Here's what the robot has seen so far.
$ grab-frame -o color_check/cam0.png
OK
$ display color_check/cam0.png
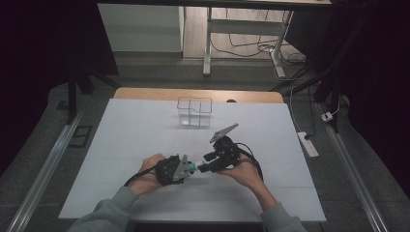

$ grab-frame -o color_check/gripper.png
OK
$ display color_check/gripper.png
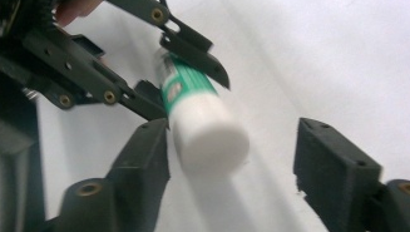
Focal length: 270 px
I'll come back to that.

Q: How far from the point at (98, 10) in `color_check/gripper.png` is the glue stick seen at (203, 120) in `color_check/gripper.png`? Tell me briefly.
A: I'd say 25.0 centimetres.
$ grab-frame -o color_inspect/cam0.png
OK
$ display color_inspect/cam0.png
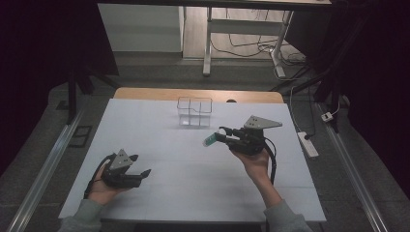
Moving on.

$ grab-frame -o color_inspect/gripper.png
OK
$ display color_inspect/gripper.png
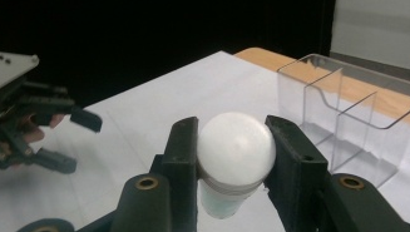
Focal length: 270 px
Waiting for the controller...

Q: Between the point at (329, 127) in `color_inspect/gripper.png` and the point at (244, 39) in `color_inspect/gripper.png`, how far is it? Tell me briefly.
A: It comes to 115.4 centimetres.
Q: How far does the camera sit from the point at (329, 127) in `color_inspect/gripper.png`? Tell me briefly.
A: About 27.1 centimetres from the camera.
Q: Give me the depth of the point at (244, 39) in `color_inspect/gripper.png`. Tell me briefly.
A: It's about 135.5 centimetres away.
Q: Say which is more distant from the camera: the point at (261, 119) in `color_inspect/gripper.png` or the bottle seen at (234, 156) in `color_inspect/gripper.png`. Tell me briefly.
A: The point at (261, 119) in `color_inspect/gripper.png` is the farther one.
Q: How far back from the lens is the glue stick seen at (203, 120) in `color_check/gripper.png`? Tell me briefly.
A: The depth is 9.5 centimetres.
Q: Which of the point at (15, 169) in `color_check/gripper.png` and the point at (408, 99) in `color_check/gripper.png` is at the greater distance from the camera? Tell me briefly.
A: I think the point at (15, 169) in `color_check/gripper.png`.
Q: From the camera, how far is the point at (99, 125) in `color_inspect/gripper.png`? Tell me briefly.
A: I'd estimate 34.7 centimetres.
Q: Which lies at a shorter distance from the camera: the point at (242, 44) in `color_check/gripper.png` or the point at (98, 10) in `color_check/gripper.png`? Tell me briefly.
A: The point at (242, 44) in `color_check/gripper.png`, it seems.
